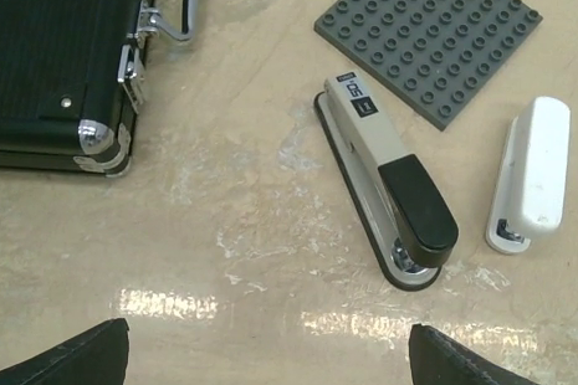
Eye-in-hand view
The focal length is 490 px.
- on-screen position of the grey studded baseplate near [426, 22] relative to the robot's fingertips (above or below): above
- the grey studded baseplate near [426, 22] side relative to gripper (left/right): right
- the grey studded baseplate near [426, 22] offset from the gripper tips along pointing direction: 29.6 cm
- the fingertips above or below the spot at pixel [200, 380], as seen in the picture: above
